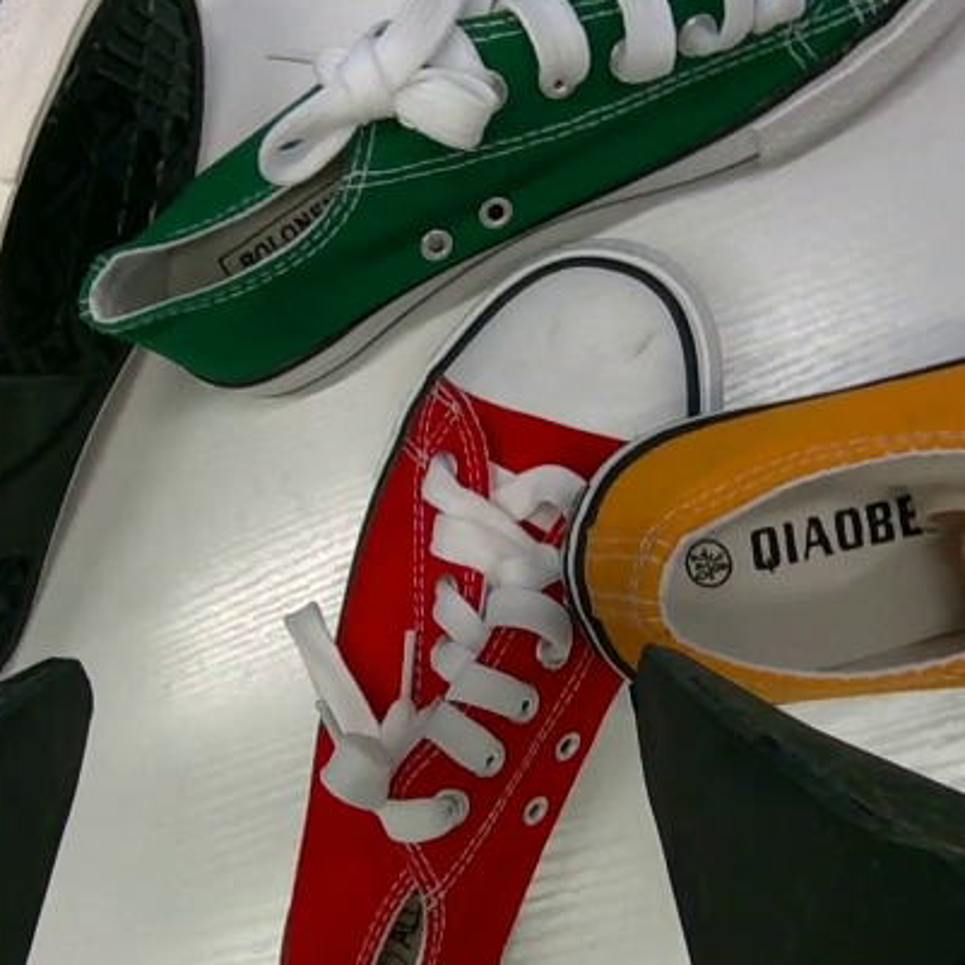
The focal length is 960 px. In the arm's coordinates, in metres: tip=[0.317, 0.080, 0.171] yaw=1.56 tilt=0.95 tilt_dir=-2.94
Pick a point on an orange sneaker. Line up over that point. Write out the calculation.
Orange sneaker: pixel (869, 559)
Going straight down, the gripper lands at: (471, 645)
Offset right in the image: about 0.092 m
Offset up in the image: about 0.020 m
Image right, in the arm's axes = (cos(yaw), sin(yaw)) = (cos(1.56), sin(1.56)) = (0.011, 1.000)
Image up, in the arm's axes = (-sin(yaw), cos(yaw)) = (-1.000, 0.011)
Move = offset right * image right + offset up * image up = 0.092 * (0.011, 1.000) + 0.020 * (-1.000, 0.011) = (-0.019, 0.092) m
Goal = tip + move = (0.317, 0.080) + (-0.019, 0.092) = (0.298, 0.172) m
Distance to move = sqrt((-0.019)^2 + 0.092^2) = 0.094 m
Lined up already (within 0.02 m)? 0.094 >= 0.02, so no
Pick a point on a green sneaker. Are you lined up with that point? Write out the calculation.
Green sneaker: pixel (412, 210)
Going straight down, the gripper lands at: (471, 645)
Offset right in the image: about -0.013 m
Offset up in the image: about 0.108 m
Image right, in the arm's axes = (cos(yaw), sin(yaw)) = (cos(1.56), sin(1.56)) = (0.011, 1.000)
Image up, in the arm's axes = (-sin(yaw), cos(yaw)) = (-1.000, 0.011)
Move = offset right * image right + offset up * image up = -0.013 * (0.011, 1.000) + 0.108 * (-1.000, 0.011) = (-0.108, -0.012) m
Goal = tip + move = (0.317, 0.080) + (-0.108, -0.012) = (0.209, 0.068) m
Distance to move = sqrt((-0.108)^2 + (-0.012)^2) = 0.109 m
Lined up (within 0.02 m)? 0.109 >= 0.02, so no
